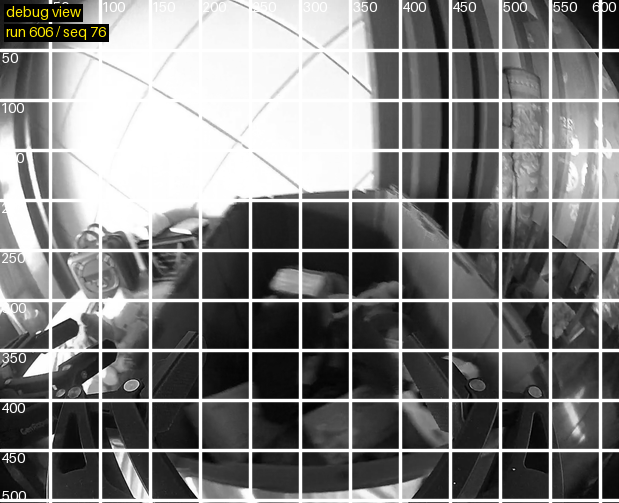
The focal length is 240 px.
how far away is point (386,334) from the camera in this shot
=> around 37.5 centimetres
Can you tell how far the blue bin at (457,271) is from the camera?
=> around 27.8 centimetres
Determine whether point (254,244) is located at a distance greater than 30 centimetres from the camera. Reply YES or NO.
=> YES
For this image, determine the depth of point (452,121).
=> around 54.9 centimetres
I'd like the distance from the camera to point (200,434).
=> around 20.8 centimetres
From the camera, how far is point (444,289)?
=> around 31.2 centimetres
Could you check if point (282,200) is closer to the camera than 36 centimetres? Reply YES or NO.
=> NO
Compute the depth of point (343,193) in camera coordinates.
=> around 56.3 centimetres
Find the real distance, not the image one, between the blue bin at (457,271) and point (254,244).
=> around 47.8 centimetres
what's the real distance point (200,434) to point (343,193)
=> around 56.0 centimetres
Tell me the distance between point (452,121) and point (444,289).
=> around 60.5 centimetres
